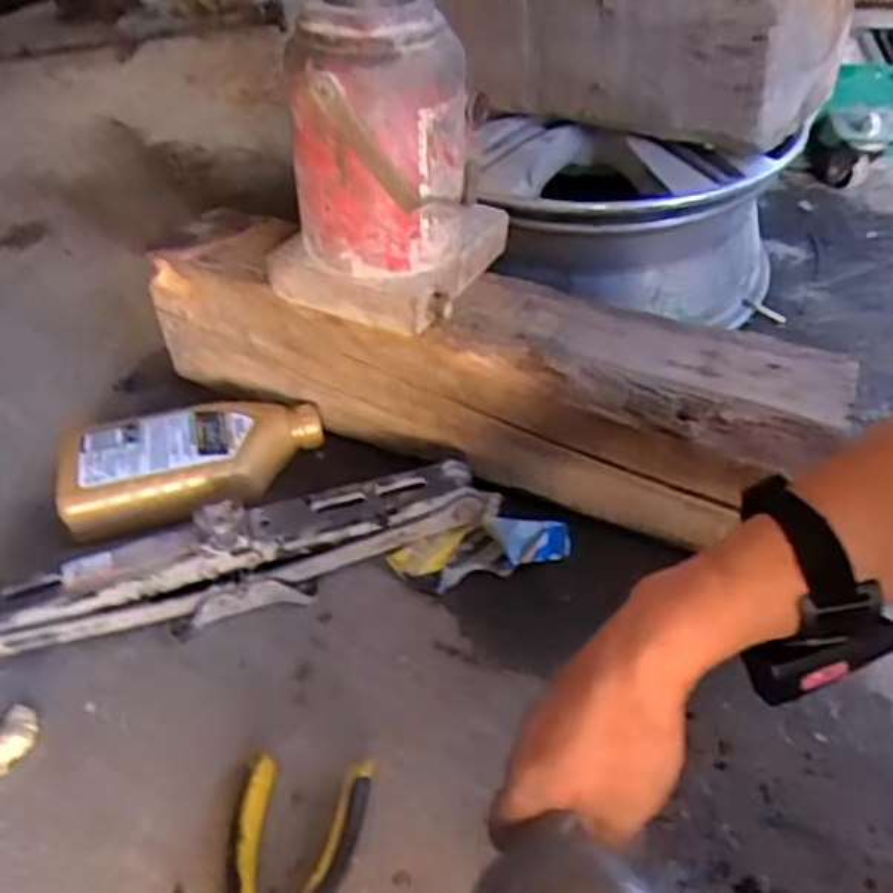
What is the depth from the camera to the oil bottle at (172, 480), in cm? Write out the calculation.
Edge pixels: (54, 491), (323, 437)
True size across the view ≈ 24.8 cm
Size in pixels = √((323 − 54)² + (491 − 437)²) = 274 px
Focal length ≈ 830 px
Distance from the camera = focal length × true size ÷ size in pixels = 830 × 24.8 ÷ 274 = 75.1 cm
